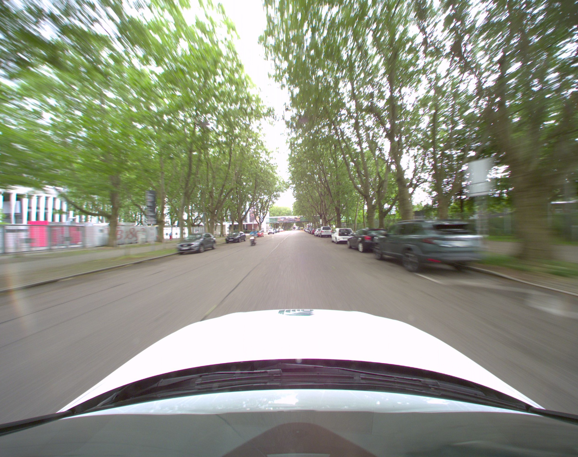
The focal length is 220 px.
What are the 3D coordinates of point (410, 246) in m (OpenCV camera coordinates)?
(3.80, 0.60, 7.00)

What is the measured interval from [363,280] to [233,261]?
6.59 metres

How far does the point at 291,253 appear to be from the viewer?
12471 millimetres

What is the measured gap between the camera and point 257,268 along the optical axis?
27.0 feet

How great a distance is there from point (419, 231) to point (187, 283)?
7.19 meters

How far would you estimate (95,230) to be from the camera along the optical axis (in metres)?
26.0

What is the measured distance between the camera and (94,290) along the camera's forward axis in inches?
247

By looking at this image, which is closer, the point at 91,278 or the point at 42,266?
the point at 91,278

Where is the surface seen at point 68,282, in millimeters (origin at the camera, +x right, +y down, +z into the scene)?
(-8355, 2012, 8046)

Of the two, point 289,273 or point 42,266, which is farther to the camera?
point 42,266

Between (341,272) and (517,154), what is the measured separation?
20.4 feet

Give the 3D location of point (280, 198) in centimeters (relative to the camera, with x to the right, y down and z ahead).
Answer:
(-378, -848, 6564)

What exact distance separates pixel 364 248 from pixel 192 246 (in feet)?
39.5

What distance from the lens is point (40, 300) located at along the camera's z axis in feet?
18.2

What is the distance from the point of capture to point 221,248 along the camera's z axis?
61.1 feet

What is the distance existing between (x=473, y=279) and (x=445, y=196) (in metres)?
18.3

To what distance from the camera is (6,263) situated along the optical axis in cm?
1251

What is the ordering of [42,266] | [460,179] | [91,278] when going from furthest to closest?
[460,179]
[42,266]
[91,278]

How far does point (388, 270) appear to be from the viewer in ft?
23.7

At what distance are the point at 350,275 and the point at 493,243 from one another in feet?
37.6

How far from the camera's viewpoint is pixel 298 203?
68.9m

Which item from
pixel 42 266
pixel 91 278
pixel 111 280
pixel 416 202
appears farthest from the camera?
pixel 416 202

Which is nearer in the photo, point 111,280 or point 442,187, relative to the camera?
point 111,280
